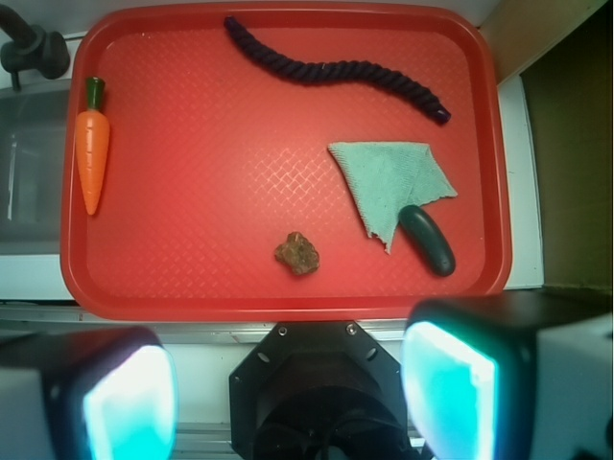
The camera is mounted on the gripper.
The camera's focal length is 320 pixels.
What's the straight distance from the red tray located at 191,302 over to the plastic pickle located at 429,240? Reply in plain English. -> The distance of the red tray located at 191,302 from the plastic pickle located at 429,240 is about 21.9 centimetres.
Measure how far the surface at 371,156 and the pale green cloth located at 389,182 are from each other. Reply in plain English. -> The distance separating the surface at 371,156 and the pale green cloth located at 389,182 is roughly 2.9 centimetres.
Guess how far the surface at 371,156 is from the lens. Reply in plain English. -> From the viewpoint of this photo, the surface at 371,156 is 28.8 centimetres away.
How far from the camera would you say the red tray located at 191,302 is? Reply in plain English. -> From the viewpoint of this photo, the red tray located at 191,302 is 28.4 centimetres away.
Report the point-to-point distance between the surface at 195,188 and the surface at 574,138. Reply in plain English. -> The estimated distance from the surface at 574,138 to the surface at 195,188 is 35.1 centimetres.
How far away does the pale green cloth located at 389,182 sit from the point where this was shot? Reply in plain English. -> The range from the camera to the pale green cloth located at 389,182 is 28.8 centimetres.
Please tell me the depth of the surface at 595,95 as seen from the camera. Reply in plain English. -> In this image, the depth of the surface at 595,95 is roughly 23.3 centimetres.
